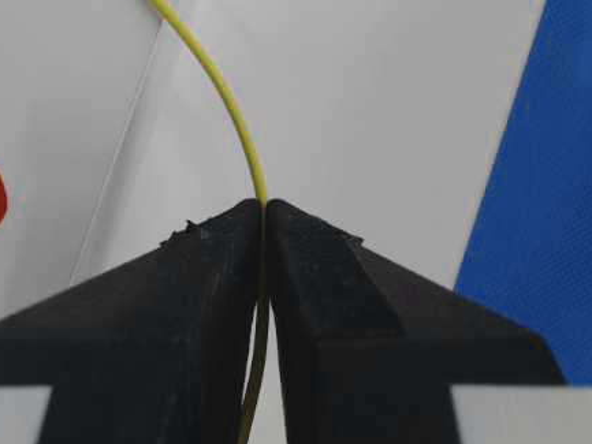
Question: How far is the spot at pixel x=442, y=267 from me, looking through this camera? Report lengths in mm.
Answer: From the lens, the spot at pixel x=442, y=267 is about 214 mm away.

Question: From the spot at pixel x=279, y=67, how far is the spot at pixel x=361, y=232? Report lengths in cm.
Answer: The direct distance between the spot at pixel x=279, y=67 and the spot at pixel x=361, y=232 works out to 4.4 cm.

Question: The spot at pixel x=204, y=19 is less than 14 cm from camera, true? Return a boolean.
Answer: False

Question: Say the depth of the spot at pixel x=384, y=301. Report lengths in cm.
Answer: Seen from the camera, the spot at pixel x=384, y=301 lies at a depth of 9.6 cm.

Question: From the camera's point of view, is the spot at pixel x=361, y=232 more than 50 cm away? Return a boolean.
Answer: False

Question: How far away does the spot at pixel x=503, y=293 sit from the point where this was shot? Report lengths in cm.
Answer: Seen from the camera, the spot at pixel x=503, y=293 lies at a depth of 22.5 cm.

